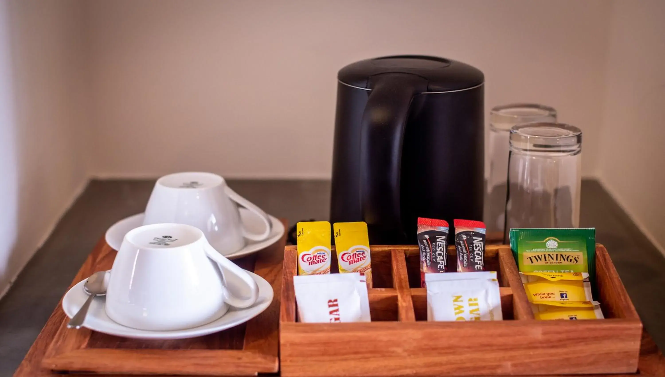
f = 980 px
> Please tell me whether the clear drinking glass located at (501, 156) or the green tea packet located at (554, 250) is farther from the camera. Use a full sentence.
Depth comparison of the clear drinking glass located at (501, 156) and the green tea packet located at (554, 250): the farther is the clear drinking glass.
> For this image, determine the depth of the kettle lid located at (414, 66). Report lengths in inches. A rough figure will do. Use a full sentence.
Looking through the camera, the kettle lid located at (414, 66) is about 34 inches away.
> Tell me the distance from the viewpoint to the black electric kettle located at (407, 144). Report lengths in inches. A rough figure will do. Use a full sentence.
Measured from the camera, the black electric kettle located at (407, 144) is 33 inches away.
